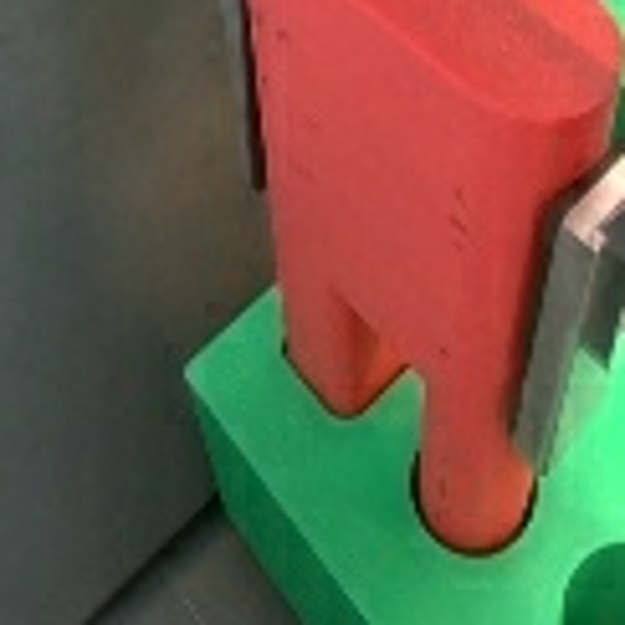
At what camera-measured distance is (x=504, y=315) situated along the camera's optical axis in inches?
5.12

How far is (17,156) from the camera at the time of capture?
0.684 feet

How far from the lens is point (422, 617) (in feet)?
0.51

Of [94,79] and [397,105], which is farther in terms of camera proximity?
[94,79]

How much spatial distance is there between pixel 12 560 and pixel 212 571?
0.05 meters

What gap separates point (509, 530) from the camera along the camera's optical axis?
16.2cm

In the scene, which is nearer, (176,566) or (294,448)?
(294,448)

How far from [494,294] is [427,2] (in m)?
0.04

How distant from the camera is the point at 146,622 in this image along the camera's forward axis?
0.22m

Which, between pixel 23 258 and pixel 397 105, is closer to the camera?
pixel 397 105

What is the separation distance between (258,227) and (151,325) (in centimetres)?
3.8

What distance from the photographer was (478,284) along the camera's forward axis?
0.13 meters

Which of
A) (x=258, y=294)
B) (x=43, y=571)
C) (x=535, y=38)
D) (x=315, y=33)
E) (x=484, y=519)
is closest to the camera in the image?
(x=535, y=38)

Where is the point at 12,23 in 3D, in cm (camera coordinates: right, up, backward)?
(-7.4, 5.3, -20.9)

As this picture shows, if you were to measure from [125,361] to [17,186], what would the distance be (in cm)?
4.2

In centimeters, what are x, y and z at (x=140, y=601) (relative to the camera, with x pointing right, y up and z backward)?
(-4.7, -6.0, -21.9)

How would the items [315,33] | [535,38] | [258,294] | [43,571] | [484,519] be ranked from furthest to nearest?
[258,294]
[43,571]
[484,519]
[315,33]
[535,38]

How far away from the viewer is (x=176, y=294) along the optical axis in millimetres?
224

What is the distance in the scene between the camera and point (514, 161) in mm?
112

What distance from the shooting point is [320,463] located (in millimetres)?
176

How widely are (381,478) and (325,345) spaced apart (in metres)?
0.03

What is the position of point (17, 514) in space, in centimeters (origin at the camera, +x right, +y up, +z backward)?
(-7.5, -3.9, -20.6)

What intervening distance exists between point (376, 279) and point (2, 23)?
0.380 ft
